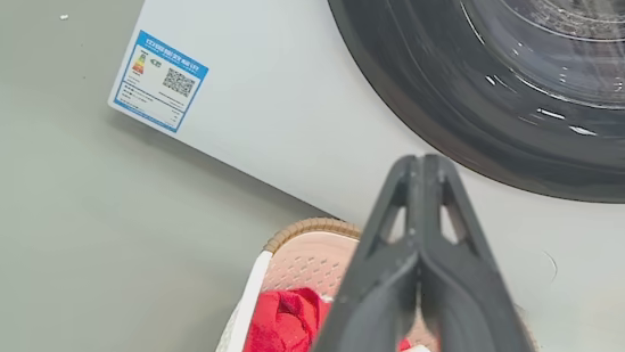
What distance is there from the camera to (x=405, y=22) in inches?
16.63

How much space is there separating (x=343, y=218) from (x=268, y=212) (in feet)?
0.286

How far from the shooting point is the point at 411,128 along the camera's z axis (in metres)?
0.488

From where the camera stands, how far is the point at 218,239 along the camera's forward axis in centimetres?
61.0

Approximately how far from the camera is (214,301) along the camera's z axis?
56.6cm

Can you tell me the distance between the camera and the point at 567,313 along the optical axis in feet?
2.641

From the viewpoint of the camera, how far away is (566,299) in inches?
26.18

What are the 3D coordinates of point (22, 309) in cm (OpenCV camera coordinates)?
(-23.0, 10.7, 49.4)

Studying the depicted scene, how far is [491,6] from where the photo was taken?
43.2cm

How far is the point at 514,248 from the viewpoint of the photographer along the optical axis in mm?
611

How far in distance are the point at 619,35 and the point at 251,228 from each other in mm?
424

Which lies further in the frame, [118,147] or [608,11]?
[118,147]

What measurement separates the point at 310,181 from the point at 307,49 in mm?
166

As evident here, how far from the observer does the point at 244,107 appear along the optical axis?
555 millimetres

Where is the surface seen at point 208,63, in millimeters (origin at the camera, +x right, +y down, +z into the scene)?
(-92, -103, 531)

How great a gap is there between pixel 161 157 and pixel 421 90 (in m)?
0.313

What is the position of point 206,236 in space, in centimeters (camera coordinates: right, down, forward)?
(-10.6, 6.2, 60.6)

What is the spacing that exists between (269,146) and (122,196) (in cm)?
15.1

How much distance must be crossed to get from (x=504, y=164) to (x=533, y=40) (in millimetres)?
114

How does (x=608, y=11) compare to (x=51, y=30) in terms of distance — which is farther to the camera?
(x=51, y=30)
